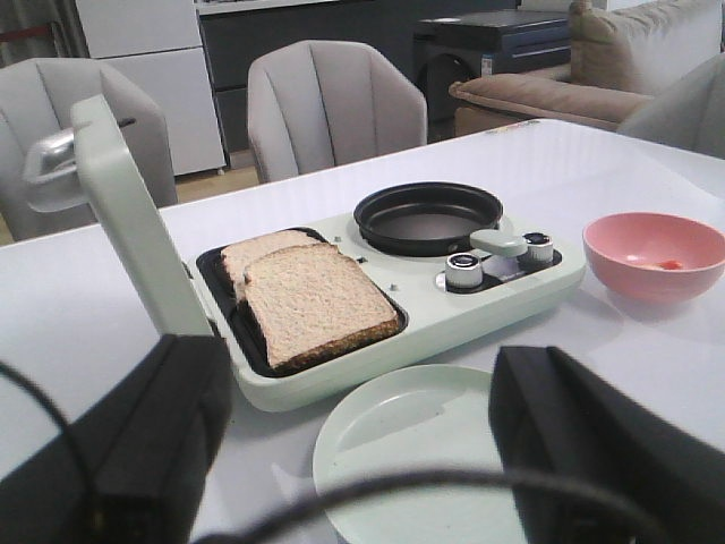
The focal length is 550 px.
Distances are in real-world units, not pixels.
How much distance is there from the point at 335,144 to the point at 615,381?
1.152 m

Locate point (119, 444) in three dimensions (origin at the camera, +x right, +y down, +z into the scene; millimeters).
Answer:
(-33, 27, 77)

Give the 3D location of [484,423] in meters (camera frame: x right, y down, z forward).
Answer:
(0.093, 0.136, 0.429)

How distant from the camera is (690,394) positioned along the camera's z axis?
44.7cm

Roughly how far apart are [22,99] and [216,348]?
1.711 m

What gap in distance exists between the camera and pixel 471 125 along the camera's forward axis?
6.528 feet

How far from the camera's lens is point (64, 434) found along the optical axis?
0.256 feet

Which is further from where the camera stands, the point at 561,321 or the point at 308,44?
the point at 308,44

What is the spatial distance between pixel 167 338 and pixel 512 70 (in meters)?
2.228

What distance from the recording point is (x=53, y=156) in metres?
0.420

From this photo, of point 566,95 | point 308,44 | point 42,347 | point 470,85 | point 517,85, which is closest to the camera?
point 42,347

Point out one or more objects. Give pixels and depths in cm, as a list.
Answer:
- pale-green plate [419, 455]: 40.7 cm

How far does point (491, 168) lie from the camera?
95.8 centimetres

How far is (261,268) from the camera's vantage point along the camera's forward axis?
0.501 m

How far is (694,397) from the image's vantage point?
0.446 m

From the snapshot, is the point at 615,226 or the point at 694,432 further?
the point at 615,226

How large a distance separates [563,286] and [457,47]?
6.461ft

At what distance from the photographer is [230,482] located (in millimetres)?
403
